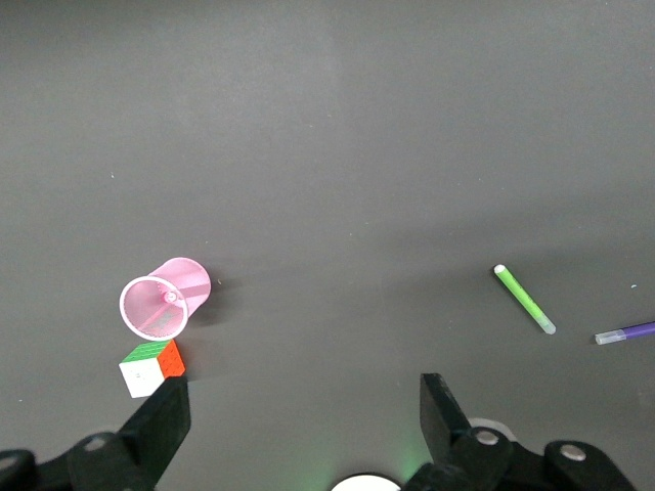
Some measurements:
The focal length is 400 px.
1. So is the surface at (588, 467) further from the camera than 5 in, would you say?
no
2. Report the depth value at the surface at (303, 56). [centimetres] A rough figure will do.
50 cm
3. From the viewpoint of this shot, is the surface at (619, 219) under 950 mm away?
yes
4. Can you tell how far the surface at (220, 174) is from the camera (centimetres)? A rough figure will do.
55 cm
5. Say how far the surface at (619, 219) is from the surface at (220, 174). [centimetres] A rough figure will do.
55 cm
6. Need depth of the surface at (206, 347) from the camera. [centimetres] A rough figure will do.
62 cm
